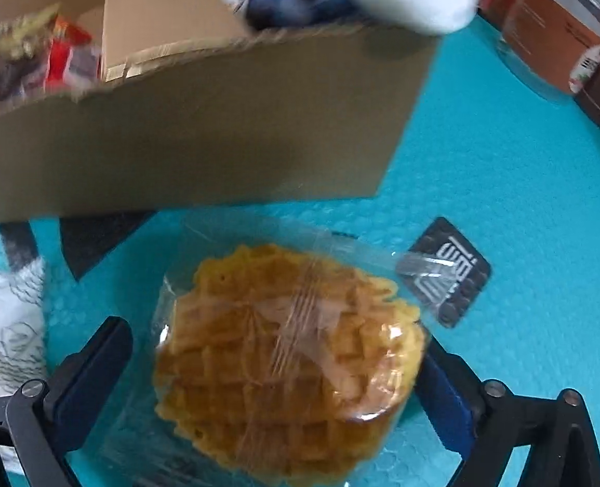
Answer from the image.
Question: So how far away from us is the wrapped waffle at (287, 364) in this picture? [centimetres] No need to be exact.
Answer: About 8 centimetres.

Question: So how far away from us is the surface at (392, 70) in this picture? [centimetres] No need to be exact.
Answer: About 6 centimetres.

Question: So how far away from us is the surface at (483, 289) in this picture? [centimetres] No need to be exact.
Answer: About 12 centimetres.

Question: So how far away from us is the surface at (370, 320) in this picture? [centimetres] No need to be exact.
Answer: About 9 centimetres.

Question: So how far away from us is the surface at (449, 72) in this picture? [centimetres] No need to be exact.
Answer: About 17 centimetres.

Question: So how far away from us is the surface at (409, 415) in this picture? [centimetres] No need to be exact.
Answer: About 11 centimetres.

